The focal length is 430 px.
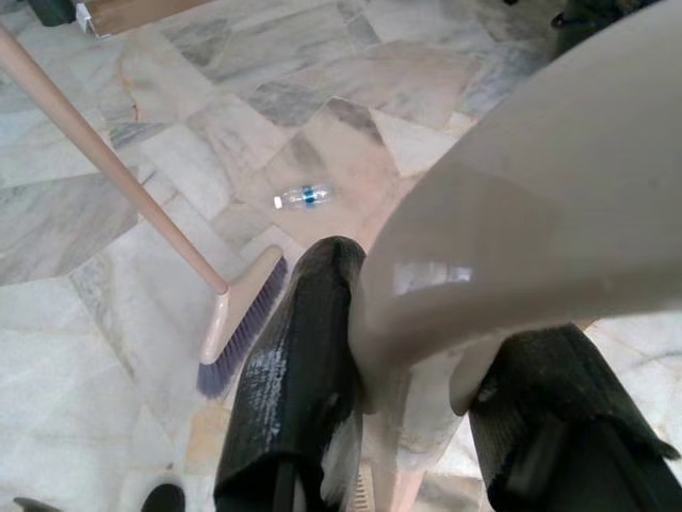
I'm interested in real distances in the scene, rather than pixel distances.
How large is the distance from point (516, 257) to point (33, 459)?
3.056 feet

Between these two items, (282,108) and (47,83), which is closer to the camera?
(47,83)

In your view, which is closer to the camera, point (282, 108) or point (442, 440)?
point (442, 440)

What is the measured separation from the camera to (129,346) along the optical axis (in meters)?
0.818

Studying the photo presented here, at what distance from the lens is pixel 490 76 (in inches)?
43.63

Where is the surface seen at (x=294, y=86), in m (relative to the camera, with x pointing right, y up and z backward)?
(-0.128, 0.431, -1.147)

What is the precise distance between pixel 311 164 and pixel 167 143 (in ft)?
1.264

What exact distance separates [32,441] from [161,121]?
0.776m

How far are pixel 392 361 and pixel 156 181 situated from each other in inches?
41.99

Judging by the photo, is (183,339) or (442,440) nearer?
(442,440)

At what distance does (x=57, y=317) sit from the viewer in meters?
0.866

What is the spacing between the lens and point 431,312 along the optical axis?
0.245 ft

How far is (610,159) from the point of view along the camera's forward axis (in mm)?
62

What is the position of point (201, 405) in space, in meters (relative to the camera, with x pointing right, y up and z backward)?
(-0.245, -0.275, -0.742)

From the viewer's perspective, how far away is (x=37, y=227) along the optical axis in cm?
98.9

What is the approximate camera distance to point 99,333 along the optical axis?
0.838 m

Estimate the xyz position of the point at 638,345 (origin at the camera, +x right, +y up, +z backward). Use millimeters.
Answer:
(516, -170, -742)

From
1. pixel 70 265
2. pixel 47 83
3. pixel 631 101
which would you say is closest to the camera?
pixel 631 101

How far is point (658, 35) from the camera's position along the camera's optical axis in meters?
0.064

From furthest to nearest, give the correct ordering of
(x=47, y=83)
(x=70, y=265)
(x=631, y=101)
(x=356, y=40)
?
(x=356, y=40) → (x=70, y=265) → (x=47, y=83) → (x=631, y=101)

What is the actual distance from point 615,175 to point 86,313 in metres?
0.988

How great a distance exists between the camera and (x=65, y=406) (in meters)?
0.768

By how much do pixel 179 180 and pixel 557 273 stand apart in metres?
1.045
